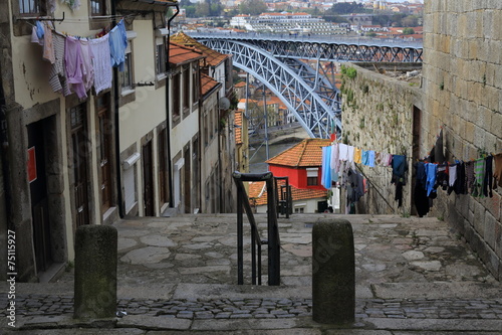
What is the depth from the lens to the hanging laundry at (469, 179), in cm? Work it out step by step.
Edges: (469, 161), (469, 193)
Physical size across the view ≈ 30.9 cm
Size in the image = 193 − 161 = 32 px
Focal length ≈ 750 px
Distance from the camera = focal length × physical size ÷ size in the image = 750 × 30.9 ÷ 32 = 724.2 cm
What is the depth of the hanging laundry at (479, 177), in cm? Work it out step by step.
Edges: (479, 158), (477, 196)
Physical size across the view ≈ 35.0 cm
Size in the image = √((479 − 477)² + (196 − 158)²) = 38 px
Distance from the camera = focal length × physical size ÷ size in the image = 750 × 35.0 ÷ 38 = 690.8 cm
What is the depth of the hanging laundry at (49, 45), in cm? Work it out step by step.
Edges: (46, 21), (50, 63)
Physical size across the view ≈ 34.1 cm
Size in the image = √((50 − 46)² + (63 − 21)²) = 42 px
Distance from the camera = focal length × physical size ÷ size in the image = 750 × 34.1 ÷ 42 = 608.9 cm
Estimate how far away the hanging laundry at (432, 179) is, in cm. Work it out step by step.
Edges: (430, 162), (429, 196)
Physical size across the view ≈ 36.4 cm
Size in the image = √((430 − 429)² + (196 − 162)²) = 34 px
Distance from the camera = focal length × physical size ÷ size in the image = 750 × 36.4 ÷ 34 = 802.9 cm
